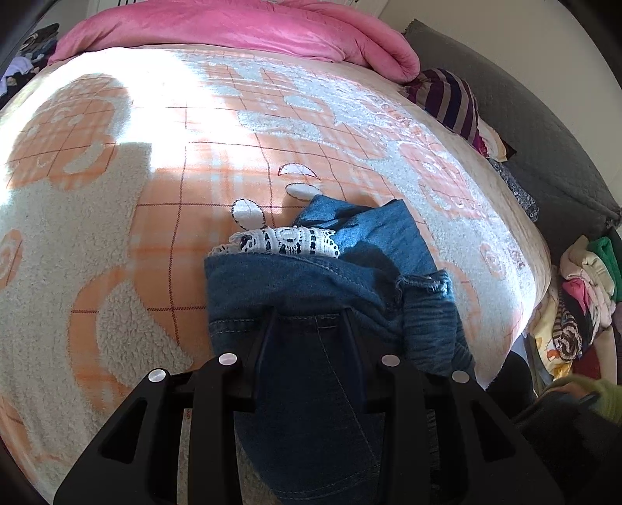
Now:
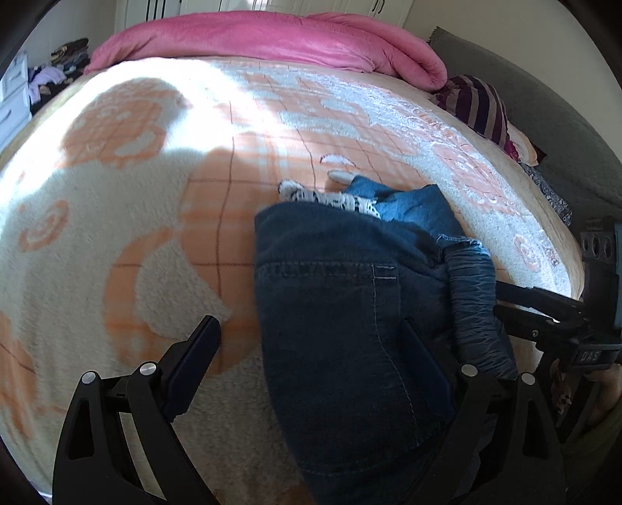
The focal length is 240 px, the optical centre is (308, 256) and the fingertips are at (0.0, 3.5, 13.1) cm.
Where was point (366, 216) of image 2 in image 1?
[322, 262]
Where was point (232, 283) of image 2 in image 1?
[189, 330]
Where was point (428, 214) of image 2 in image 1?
[392, 234]
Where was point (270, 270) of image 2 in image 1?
[223, 327]
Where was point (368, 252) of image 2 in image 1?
[322, 300]
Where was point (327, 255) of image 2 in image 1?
[278, 310]
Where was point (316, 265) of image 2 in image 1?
[268, 323]
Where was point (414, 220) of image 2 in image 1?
[376, 242]
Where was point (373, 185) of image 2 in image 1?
[333, 204]
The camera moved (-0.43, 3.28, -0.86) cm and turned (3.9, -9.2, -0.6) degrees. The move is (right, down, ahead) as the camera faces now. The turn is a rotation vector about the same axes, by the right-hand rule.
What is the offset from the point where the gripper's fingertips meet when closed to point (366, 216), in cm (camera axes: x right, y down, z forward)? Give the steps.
Same point in image 1: (322, 262)
Lens distortion: small
Without the rotation = (322, 262) rotated by (-3.9, 9.2, 0.6) degrees = (361, 279)
Shift in y = 279 - 216 = 63 px
Pixels from centre = 279 - 256 = 23 px
Depth = (focal length * move down - pixels from centre * move ahead) / shift = (240 * 3.28 - 23 * (-0.86)) / 63 = (787.2 - (-19.78)) / 63 = 806.98 / 63 = 12.8 cm
Right of the camera = (x - centre x) * depth / focal length = (366 - 308) * 12.8 / 240 = 3.1 cm
Down from the camera = (y - centre y) * depth / focal length = (216 - 256) * 12.8 / 240 = -2.1 cm
From the fingertips = (right, down, depth) - fingertips = (3.1, -2.1, 12.8) - (0.0, 3.5, 13.1) = (3.1, -5.6, -0.3) cm
Would the fingertips close on that exact spot? no
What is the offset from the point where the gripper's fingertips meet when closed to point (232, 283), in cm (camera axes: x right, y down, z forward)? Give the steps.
Same point in image 1: (189, 330)
Lens distortion: too large to triangulate
Depth ~ 13.2 cm
Right of the camera ~ -4.4 cm
Down from the camera ~ 1.6 cm
From the fingertips = (right, down, depth) - fingertips = (-4.4, 1.6, 13.2) - (0.0, 3.5, 13.1) = (-4.4, -1.9, 0.1) cm
Would the fingertips close on that exact spot? maybe
